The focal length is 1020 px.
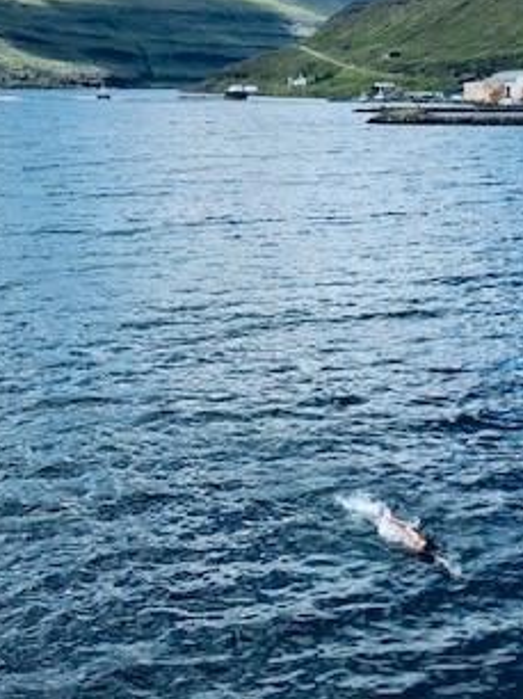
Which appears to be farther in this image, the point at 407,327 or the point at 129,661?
the point at 407,327

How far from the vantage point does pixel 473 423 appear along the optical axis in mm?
36480

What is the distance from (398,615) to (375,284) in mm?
40814

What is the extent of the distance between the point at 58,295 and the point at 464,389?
2605 cm

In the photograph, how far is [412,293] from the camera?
5982cm

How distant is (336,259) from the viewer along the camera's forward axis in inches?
2813

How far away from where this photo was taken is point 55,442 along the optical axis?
114ft

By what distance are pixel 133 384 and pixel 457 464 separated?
573 inches

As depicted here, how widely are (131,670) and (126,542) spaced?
617 centimetres

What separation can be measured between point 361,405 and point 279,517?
10738mm

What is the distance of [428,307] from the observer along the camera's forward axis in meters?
56.1

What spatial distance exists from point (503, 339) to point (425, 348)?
439 centimetres

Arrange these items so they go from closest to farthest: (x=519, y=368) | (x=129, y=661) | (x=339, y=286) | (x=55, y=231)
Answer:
1. (x=129, y=661)
2. (x=519, y=368)
3. (x=339, y=286)
4. (x=55, y=231)

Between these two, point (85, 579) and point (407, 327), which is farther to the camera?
point (407, 327)

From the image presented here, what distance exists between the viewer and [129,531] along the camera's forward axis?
2815 cm

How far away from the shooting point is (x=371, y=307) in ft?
185

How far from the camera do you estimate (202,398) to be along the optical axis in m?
39.5

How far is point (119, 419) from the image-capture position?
37122mm

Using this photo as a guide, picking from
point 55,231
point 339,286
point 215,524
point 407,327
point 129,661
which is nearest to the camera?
point 129,661

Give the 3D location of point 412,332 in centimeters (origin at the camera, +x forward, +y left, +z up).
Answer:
(5065, -759, 85)

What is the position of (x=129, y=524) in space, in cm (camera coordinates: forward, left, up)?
(2860, 363, -484)

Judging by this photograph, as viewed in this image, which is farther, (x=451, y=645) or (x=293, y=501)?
(x=293, y=501)

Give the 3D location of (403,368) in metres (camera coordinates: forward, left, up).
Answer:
(43.84, -6.17, -0.85)
